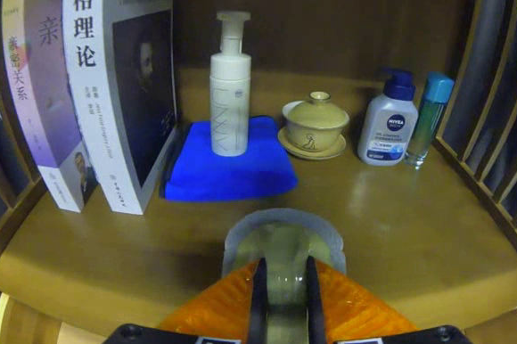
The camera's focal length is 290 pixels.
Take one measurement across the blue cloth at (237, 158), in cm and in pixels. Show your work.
Actual size ≈ 12.6 cm
Edge pixels: (174, 165), (287, 154)
Apparent size = √((287 − 174)² + (165 − 154)²) = 114 px
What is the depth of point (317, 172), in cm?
34.6
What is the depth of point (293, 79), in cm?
39.2
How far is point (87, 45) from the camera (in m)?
0.150
